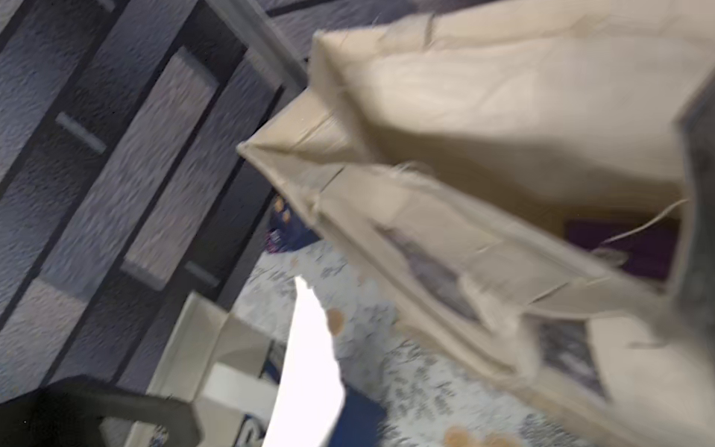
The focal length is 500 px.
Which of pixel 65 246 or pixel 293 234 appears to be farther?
pixel 293 234

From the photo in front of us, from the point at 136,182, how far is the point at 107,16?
208 millimetres

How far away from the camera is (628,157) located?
1.114 feet

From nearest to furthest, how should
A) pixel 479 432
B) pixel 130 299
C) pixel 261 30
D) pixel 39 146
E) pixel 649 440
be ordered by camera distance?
pixel 649 440, pixel 479 432, pixel 39 146, pixel 130 299, pixel 261 30

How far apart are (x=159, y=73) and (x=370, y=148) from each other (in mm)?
400

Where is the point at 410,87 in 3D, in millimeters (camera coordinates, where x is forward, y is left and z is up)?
(426, -40, 102)

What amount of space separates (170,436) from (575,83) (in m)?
0.315

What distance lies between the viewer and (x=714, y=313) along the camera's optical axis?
0.612 ft

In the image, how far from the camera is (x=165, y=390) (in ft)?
1.198

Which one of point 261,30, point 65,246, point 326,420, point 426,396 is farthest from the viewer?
point 261,30

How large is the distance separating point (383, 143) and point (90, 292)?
47.1cm

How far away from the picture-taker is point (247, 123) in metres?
0.810

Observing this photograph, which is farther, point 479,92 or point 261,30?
point 261,30

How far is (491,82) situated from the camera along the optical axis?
0.392m

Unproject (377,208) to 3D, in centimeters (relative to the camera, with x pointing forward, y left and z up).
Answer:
(34.8, -1.1, 0.9)

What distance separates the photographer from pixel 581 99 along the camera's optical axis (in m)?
0.354

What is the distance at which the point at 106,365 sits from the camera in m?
0.693

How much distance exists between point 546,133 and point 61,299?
61.4 centimetres

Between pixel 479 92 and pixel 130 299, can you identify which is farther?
pixel 130 299

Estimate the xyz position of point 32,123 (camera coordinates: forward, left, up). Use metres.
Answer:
(0.580, 0.408, 0.117)

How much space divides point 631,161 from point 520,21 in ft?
0.371

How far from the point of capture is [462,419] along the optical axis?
50.5 centimetres

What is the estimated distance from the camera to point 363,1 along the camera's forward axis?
0.644m
